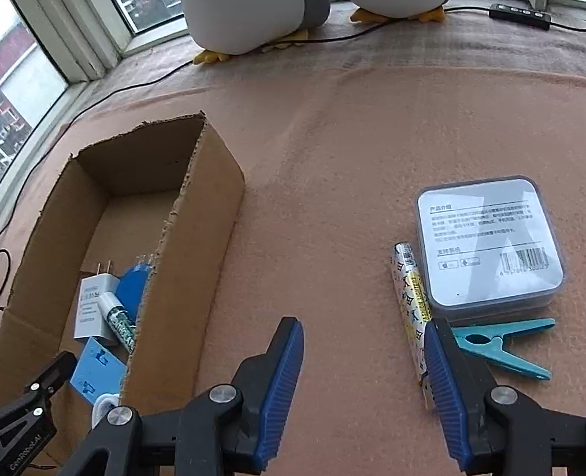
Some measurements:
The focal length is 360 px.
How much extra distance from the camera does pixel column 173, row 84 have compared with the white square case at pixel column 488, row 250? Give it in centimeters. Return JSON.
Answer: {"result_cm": 26.5}
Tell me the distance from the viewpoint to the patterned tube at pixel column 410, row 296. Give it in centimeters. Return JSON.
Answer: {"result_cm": 15.5}
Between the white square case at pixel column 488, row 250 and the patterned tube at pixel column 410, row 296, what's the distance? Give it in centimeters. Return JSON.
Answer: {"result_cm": 4.3}
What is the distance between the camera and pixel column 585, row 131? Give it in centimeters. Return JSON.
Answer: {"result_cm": 18.2}
